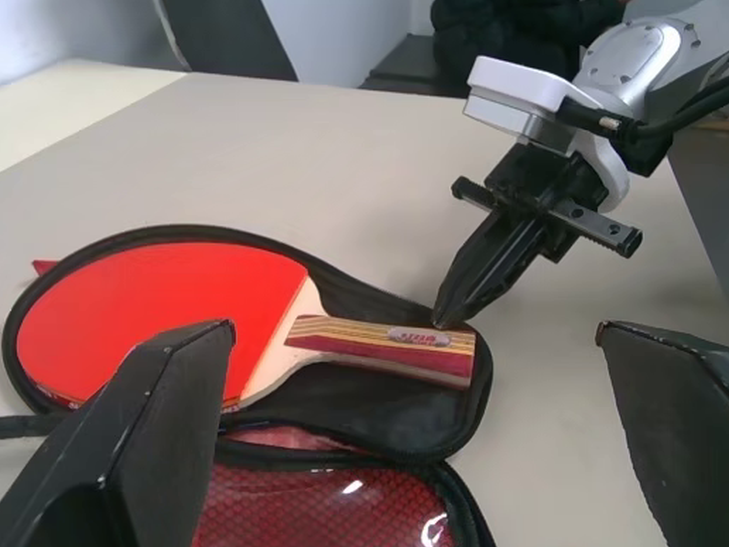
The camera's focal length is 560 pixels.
(1) Depth-wise, pixel (174, 231) or pixel (526, 448): which comes first?
Solution: pixel (526, 448)
(2) Depth-wise, pixel (62, 24) or pixel (197, 304): which comes first?
Solution: pixel (197, 304)
(3) Pixel (478, 477) — depth (m)? Digits only.
Solution: 0.249
(4) How far from pixel (62, 24) is pixel (459, 417) (m)? Digits only.
Solution: 0.919
(5) What's the z-distance of pixel (459, 417) from the camera (m)? Digits only.
Solution: 0.265
(6) Compute the depth of pixel (476, 383) in camera coordinates. Give it in m. Digits only.
Solution: 0.282
